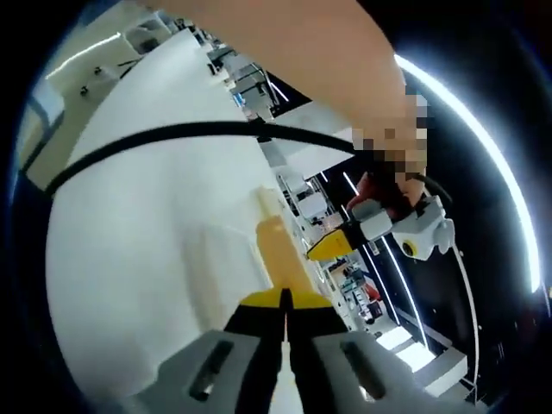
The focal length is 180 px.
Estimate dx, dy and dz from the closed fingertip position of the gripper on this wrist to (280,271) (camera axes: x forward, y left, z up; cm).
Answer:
(0.9, 1.6, 0.7)

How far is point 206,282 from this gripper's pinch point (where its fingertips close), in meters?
0.082

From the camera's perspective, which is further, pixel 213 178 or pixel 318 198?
pixel 318 198

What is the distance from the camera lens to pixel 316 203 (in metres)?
2.699

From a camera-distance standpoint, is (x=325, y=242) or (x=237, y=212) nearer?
(x=325, y=242)

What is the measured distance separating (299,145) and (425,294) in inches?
173.47

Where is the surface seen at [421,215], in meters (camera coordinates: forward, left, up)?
(0.169, -0.156, -0.007)

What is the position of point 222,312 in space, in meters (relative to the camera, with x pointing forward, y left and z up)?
(0.133, 0.056, -0.090)

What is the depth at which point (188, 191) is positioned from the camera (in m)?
0.178

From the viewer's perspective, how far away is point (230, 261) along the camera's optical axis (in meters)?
0.197

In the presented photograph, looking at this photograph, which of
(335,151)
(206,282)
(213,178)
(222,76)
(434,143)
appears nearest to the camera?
(206,282)

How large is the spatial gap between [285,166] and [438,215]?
3.083 meters

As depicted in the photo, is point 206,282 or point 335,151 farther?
point 335,151

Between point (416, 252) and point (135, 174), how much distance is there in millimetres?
309

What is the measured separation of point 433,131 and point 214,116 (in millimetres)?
2583

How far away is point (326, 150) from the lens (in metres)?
3.250

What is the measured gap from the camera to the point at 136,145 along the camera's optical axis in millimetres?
114

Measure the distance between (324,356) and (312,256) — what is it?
0.157 metres

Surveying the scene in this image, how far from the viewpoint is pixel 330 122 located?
9.846ft

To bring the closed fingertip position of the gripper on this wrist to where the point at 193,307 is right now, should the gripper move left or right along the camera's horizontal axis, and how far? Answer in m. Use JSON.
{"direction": "left", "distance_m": 0.080}

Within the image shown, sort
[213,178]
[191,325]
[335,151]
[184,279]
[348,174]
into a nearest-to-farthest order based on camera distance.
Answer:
[191,325] → [184,279] → [213,178] → [335,151] → [348,174]

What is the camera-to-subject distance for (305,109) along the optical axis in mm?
3262

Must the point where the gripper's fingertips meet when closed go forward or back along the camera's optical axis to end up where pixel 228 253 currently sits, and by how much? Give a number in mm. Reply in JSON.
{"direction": "forward", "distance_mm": 77}

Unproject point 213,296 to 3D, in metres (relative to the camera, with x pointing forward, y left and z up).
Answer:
(0.136, 0.064, -0.075)

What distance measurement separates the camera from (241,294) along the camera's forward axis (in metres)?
0.180

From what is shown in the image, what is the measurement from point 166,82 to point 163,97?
6.2 centimetres

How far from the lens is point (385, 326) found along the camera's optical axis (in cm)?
412.6
